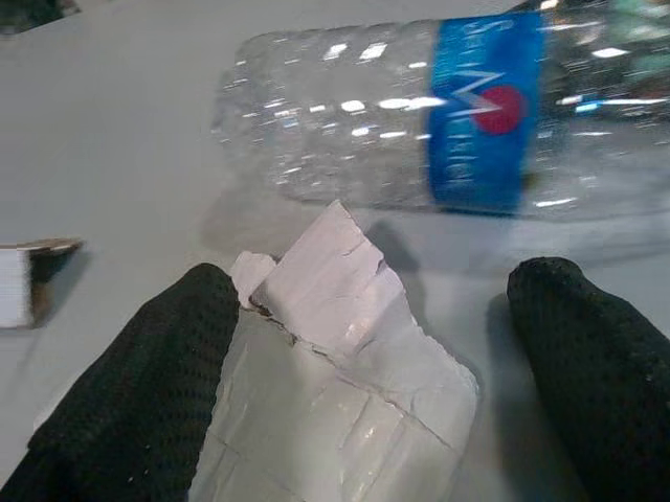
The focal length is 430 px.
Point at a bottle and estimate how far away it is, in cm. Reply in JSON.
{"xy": [529, 114], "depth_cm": 9.3}
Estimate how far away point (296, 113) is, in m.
0.120
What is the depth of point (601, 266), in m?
0.104
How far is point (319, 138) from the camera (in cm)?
12.1
